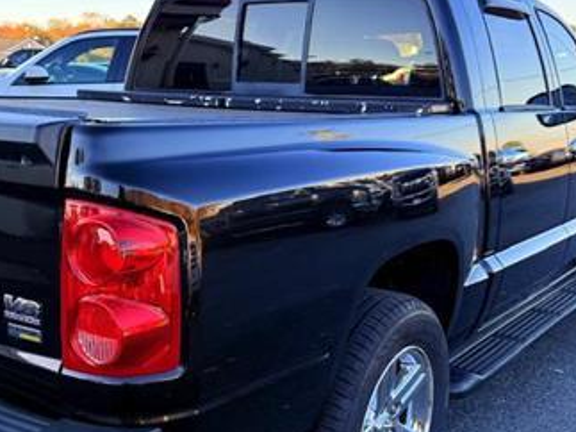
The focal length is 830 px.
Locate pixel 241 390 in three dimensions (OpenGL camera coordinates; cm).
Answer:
(-12, -44, -207)

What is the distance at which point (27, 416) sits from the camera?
6.25 ft

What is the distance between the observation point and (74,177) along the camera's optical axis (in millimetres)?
1782

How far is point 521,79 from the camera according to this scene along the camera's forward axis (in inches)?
160

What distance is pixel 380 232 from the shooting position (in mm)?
2618

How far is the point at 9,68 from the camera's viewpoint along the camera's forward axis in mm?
12859

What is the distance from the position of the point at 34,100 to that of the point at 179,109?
63 cm

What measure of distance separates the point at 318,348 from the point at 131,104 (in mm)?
1955

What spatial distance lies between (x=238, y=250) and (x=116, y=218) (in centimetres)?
33

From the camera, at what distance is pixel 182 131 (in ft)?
6.57

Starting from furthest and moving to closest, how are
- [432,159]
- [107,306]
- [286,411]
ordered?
[432,159], [286,411], [107,306]

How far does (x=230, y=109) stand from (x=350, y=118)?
1.01m

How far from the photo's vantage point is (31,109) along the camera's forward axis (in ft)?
7.56

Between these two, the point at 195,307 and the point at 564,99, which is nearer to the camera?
the point at 195,307

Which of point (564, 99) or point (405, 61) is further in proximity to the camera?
point (564, 99)

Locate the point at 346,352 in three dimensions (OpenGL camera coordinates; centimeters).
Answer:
(18, -42, -258)

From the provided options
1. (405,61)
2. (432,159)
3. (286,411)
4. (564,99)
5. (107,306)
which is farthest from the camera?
(564,99)

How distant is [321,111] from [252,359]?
144 centimetres

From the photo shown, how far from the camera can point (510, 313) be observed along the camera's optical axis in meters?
4.27

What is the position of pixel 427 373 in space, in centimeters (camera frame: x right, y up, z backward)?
(50, -57, -306)

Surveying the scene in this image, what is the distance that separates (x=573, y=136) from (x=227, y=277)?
3.01 m

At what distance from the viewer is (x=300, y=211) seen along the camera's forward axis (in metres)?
2.23
